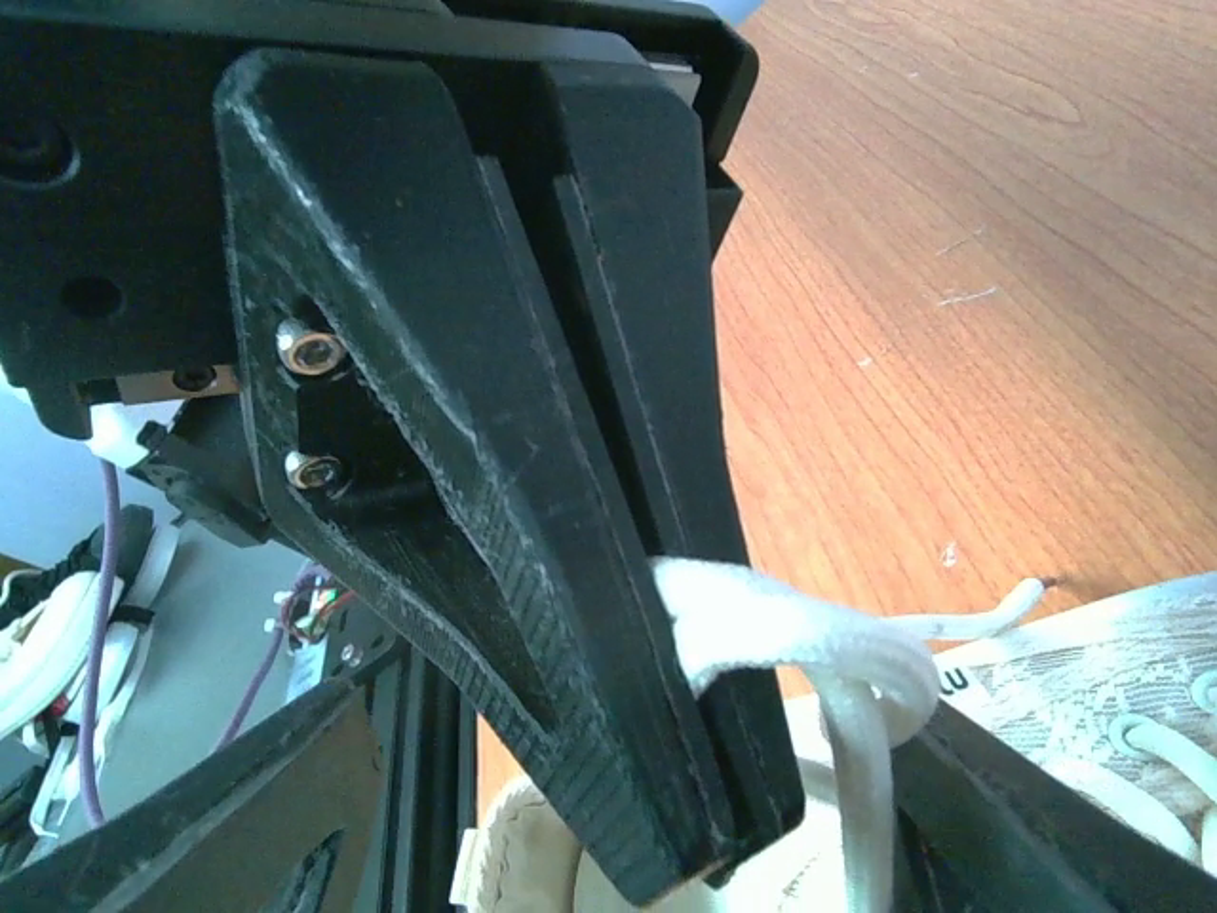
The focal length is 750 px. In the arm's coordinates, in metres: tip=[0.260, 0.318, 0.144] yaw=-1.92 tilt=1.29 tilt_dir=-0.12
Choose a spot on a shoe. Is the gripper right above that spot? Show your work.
Shoe: at (1141, 714)
Where the gripper would land: (617, 719)
Error right in the image ≈ 0.051 m
Error up in the image ≈ 0.017 m
Image right, in the arm's axes = (cos(yaw), sin(yaw)) = (cos(-1.92), sin(-1.92)) = (-0.342, -0.940)
Image up, in the arm's axes = (-sin(yaw), cos(yaw)) = (0.940, -0.342)
Move = error right · image right + error up · image up = 0.051 · (-0.342, -0.940) + 0.017 · (0.940, -0.342) = (-0.001, -0.054) m
Target = tip + move = (0.260, 0.318) + (-0.001, -0.054) = (0.259, 0.264) m
Distance to move = √((-0.001)² + (-0.054)²) = 0.054 m
Lined up (within 0.02 m)? 0.054 ≥ 0.02, so no
